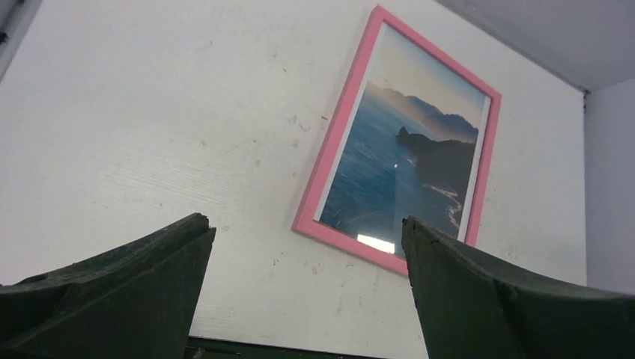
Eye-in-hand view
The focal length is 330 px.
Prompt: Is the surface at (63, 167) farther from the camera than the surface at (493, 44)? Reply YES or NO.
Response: NO

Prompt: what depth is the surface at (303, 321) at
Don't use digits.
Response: forty-six centimetres

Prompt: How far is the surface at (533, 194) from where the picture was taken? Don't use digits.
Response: seventy-one centimetres

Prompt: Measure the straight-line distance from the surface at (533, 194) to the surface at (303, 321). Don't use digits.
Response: fifty-eight centimetres

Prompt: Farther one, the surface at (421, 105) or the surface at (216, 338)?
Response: the surface at (421, 105)

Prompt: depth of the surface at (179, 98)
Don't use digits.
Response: forty-four centimetres

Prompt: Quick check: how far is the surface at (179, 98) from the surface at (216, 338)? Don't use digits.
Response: thirty-two centimetres

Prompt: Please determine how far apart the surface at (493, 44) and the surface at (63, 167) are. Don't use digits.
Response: eighty-five centimetres

